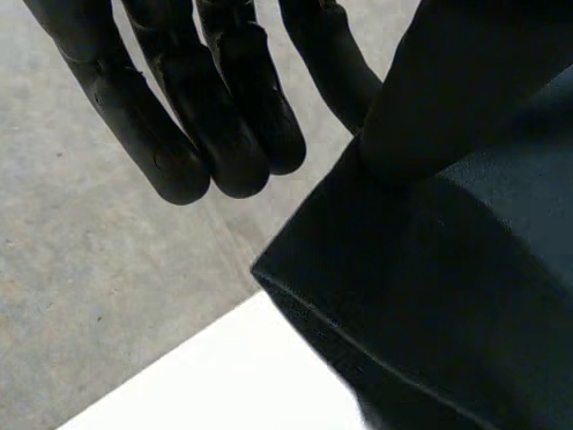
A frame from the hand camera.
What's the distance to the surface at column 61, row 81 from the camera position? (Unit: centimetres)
58.2
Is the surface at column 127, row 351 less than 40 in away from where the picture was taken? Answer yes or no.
Yes.
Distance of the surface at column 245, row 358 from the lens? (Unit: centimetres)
59.4
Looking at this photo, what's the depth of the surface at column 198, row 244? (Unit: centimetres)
67.9
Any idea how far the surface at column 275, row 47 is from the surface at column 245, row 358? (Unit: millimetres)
453
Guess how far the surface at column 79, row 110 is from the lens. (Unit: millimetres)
595
